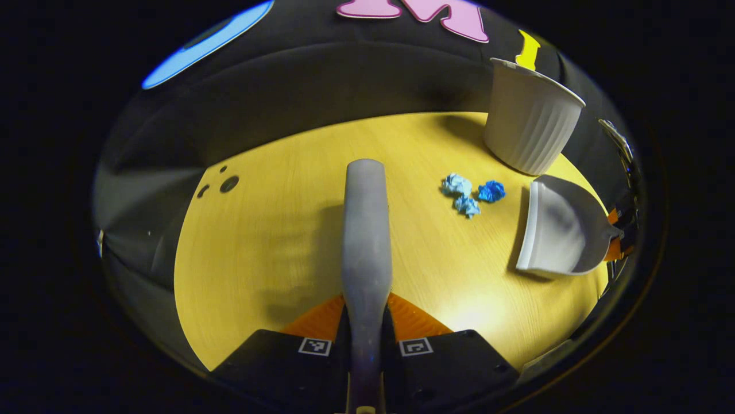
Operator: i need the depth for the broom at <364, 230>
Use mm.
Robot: Approximately 123 mm.
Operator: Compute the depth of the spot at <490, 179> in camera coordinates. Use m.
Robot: Looks like 0.281 m.
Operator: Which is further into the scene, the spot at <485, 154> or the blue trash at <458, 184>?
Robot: Probably the spot at <485, 154>.
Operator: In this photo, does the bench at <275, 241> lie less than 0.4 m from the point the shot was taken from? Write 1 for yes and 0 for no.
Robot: 1
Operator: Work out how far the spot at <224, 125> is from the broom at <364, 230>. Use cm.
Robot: It comes to 41.9 cm.
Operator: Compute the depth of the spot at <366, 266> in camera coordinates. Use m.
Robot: Its depth is about 0.111 m.
